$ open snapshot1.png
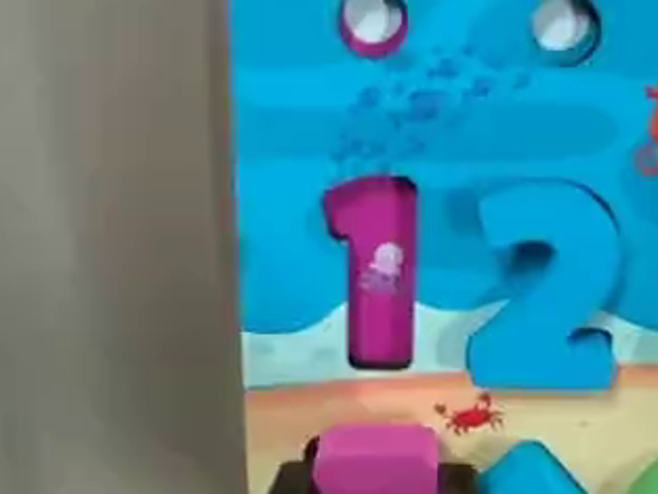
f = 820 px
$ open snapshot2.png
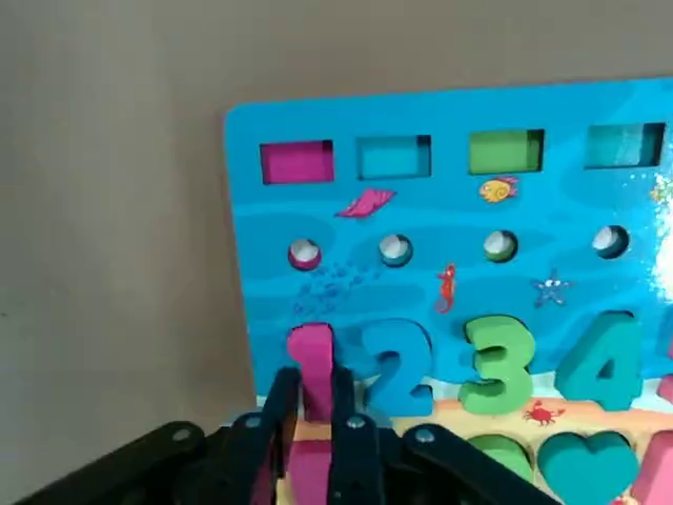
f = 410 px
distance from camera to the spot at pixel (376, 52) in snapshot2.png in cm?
13.5 centimetres
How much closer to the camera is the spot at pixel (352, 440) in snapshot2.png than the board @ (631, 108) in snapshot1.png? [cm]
3.6 centimetres
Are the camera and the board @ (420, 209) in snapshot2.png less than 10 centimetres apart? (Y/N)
N
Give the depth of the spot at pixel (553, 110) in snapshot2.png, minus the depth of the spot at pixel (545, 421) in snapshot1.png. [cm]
-2.4 centimetres
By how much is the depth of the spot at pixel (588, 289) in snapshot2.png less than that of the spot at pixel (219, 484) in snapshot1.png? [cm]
3.1 centimetres
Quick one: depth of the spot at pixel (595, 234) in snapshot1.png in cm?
14.0 centimetres
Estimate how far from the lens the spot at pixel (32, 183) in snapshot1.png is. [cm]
16.1 centimetres
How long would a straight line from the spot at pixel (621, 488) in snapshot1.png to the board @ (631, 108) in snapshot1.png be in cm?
7.7 centimetres
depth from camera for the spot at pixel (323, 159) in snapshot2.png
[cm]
14.2 centimetres
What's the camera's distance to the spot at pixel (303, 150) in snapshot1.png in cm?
14.6 centimetres
